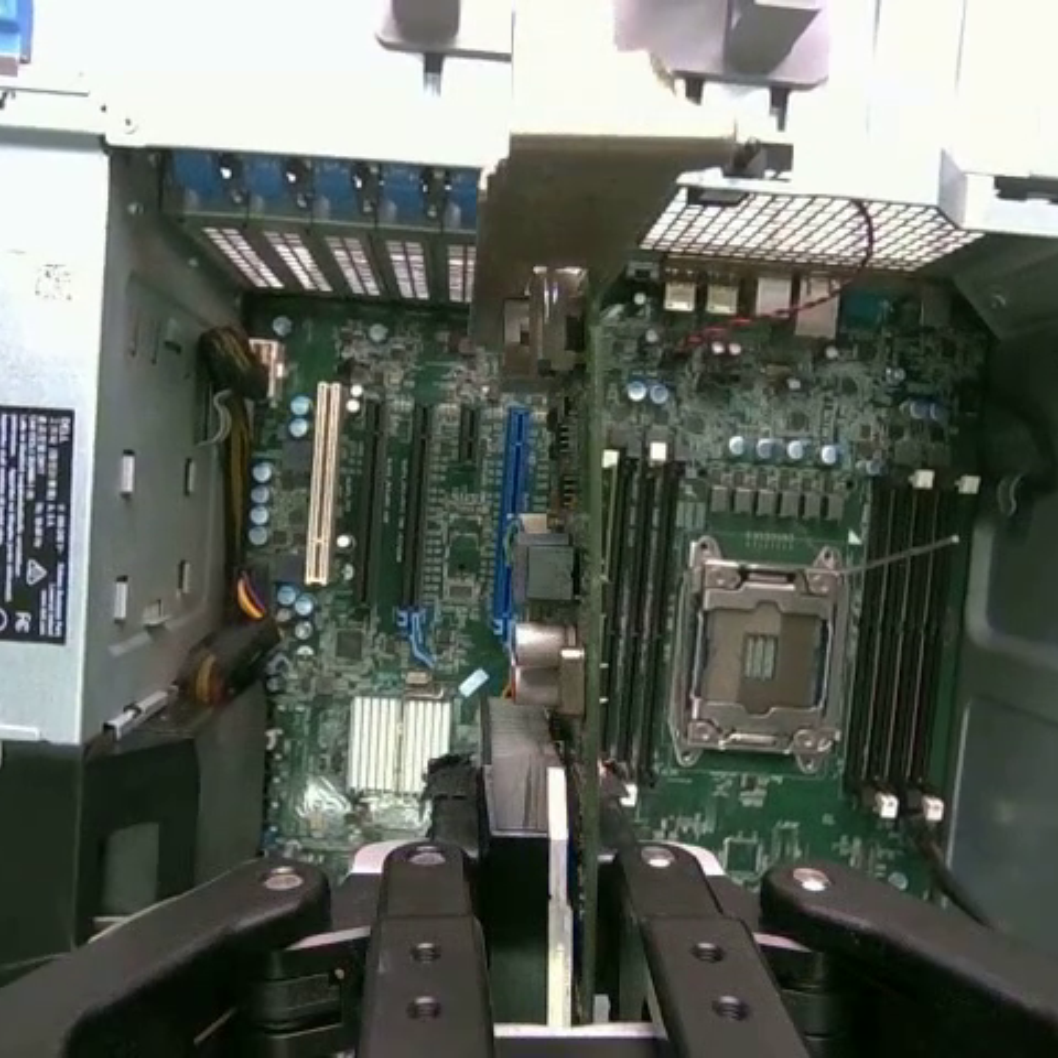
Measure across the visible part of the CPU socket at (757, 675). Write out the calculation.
True size ≈ 8.4 cm
Opposite edges: (750, 751), (768, 565)
Size in the image = √((768 − 750)² + (751 − 565)²) = 187 px
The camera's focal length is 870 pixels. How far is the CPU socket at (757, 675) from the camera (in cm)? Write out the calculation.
Depth = focal length × true size ÷ size in the image = 870 × 8.4 ÷ 187 = 39.1 cm
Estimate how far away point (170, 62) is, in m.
0.389
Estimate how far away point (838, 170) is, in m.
0.231
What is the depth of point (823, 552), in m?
0.385
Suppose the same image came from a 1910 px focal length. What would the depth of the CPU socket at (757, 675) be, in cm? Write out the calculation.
Depth = focal length × true size ÷ size in the image = 1910 × 8.4 ÷ 187 = 85.8 cm
